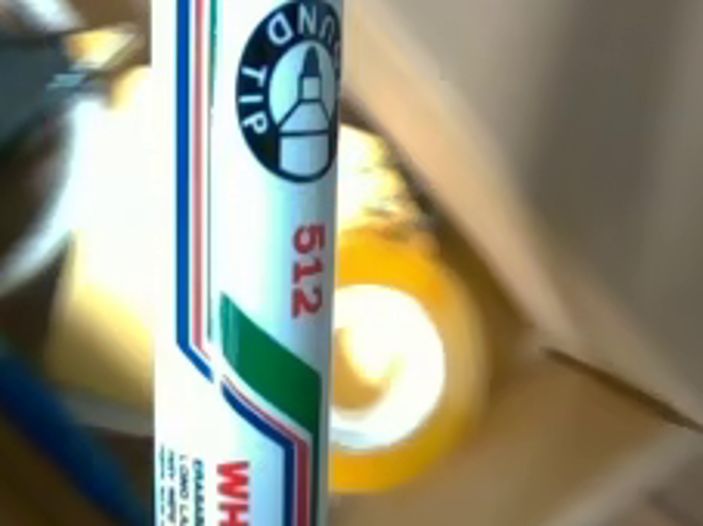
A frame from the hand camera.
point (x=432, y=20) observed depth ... 0.26 m
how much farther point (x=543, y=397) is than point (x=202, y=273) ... 0.17 m
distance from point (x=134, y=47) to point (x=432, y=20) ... 0.07 m
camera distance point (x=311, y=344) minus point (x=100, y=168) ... -0.17 m
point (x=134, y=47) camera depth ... 0.25 m
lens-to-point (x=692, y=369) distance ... 0.26 m
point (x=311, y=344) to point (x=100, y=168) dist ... 0.18 m
